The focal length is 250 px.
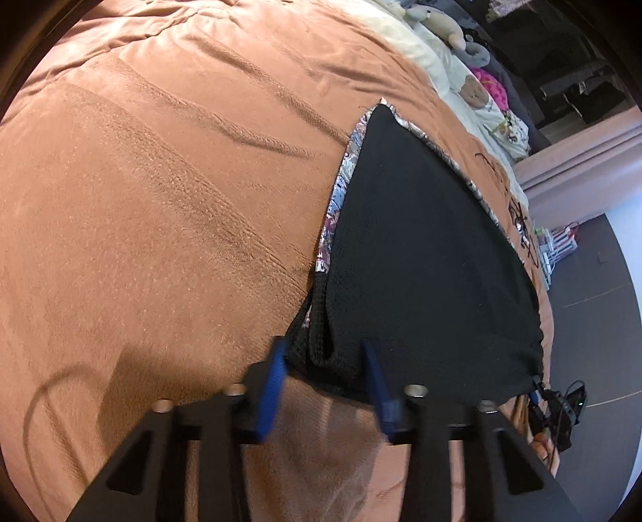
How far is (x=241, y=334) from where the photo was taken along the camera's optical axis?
10.7cm

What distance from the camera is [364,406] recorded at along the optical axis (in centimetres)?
13.2

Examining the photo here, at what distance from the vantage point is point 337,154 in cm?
18.3

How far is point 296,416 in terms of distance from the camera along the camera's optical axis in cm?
10.9

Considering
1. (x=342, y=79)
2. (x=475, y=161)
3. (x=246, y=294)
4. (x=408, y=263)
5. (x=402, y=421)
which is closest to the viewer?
(x=402, y=421)

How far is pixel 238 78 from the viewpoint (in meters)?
0.148

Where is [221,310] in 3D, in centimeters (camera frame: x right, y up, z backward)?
(-4.6, -1.4, -10.5)

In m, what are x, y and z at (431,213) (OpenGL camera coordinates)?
(0.106, 0.064, -0.221)

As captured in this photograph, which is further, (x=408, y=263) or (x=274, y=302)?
(x=408, y=263)

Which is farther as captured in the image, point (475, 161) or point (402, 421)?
point (475, 161)

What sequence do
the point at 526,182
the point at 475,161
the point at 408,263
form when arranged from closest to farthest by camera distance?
the point at 408,263 < the point at 475,161 < the point at 526,182

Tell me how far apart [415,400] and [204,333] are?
0.087 metres

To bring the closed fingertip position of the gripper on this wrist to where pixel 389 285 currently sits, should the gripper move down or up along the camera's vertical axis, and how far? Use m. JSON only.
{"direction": "up", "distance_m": 0.030}

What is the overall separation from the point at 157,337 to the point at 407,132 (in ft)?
1.027

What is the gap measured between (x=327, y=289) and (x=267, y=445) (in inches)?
3.42

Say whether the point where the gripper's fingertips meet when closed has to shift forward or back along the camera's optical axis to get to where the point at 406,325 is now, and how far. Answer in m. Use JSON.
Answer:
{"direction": "forward", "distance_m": 0.031}

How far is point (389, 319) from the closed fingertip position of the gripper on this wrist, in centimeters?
5.0

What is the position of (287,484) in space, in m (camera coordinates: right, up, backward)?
(-0.018, -0.105, -0.093)

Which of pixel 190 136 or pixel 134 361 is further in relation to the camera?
pixel 190 136

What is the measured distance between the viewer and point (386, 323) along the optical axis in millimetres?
151

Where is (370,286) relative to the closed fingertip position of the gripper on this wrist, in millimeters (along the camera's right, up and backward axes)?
(30, 30, -23)

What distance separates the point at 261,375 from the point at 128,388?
6.0 cm

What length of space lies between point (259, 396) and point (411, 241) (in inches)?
6.51

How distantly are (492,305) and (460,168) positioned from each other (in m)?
0.195

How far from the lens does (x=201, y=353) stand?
3.70 inches

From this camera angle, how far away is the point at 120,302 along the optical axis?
7.9 centimetres

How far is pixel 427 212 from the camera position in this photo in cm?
21.9
